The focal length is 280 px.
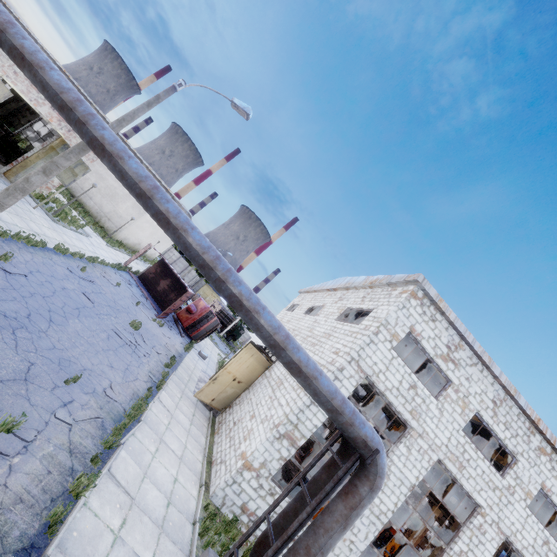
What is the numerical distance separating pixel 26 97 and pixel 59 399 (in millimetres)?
15137

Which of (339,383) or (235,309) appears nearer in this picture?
(235,309)

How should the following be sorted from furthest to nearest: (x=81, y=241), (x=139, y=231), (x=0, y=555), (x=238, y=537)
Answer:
(x=139, y=231)
(x=81, y=241)
(x=238, y=537)
(x=0, y=555)

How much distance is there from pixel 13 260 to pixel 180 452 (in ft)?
30.7

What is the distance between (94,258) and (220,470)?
15.0 metres

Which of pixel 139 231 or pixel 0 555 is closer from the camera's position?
pixel 0 555

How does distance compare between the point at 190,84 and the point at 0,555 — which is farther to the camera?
the point at 190,84

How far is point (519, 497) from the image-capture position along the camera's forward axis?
11.6 meters

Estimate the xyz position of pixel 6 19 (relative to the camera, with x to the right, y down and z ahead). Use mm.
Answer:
(-5199, -4950, 5324)

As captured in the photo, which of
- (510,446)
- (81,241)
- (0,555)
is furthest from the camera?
(81,241)

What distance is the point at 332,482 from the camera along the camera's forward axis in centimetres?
607

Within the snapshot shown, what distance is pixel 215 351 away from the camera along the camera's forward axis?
106 ft

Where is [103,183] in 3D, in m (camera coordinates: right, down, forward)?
(-18.49, -10.05, 29.36)

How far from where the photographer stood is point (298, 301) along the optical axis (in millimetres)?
26656

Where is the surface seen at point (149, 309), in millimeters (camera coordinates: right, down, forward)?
(-9760, 2333, 21031)

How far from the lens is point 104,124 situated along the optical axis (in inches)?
220

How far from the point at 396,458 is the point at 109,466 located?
9.86m

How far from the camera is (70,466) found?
6.02 metres

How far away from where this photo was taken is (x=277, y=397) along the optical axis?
12250mm

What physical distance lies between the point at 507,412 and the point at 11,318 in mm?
18380

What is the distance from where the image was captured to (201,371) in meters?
20.7

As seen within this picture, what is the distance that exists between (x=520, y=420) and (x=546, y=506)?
11.5m

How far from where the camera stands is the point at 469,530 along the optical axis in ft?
36.5
